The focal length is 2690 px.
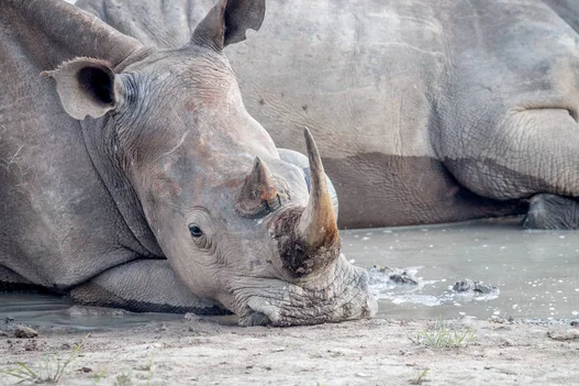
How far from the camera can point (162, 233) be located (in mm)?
12705

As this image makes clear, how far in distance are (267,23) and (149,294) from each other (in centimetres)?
552

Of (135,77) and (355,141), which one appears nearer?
(135,77)

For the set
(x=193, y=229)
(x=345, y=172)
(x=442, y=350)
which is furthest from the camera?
(x=345, y=172)

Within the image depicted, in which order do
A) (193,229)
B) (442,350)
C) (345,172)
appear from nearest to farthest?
(442,350) → (193,229) → (345,172)

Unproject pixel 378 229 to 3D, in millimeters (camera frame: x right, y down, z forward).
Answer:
(628, 256, 18967)

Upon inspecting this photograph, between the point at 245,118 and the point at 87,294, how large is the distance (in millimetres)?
1417

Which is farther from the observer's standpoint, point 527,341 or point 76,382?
point 527,341

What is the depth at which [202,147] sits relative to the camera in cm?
1225

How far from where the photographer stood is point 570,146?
18.9 metres

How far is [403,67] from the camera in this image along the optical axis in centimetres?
1892

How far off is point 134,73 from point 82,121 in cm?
70

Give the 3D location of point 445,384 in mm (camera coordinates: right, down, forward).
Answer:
(495, 607, 8538)

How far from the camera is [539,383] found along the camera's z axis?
865cm

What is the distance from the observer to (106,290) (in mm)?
13535

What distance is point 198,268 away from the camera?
1227cm

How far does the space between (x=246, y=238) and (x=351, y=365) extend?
2465 mm

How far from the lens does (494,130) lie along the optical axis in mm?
18854

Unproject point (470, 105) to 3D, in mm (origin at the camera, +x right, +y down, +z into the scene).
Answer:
(1280, -621, 18996)

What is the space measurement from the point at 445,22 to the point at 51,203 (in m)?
6.31

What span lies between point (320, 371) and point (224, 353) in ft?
2.97

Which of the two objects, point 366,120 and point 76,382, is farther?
point 366,120

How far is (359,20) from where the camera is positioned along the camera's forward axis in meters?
18.9
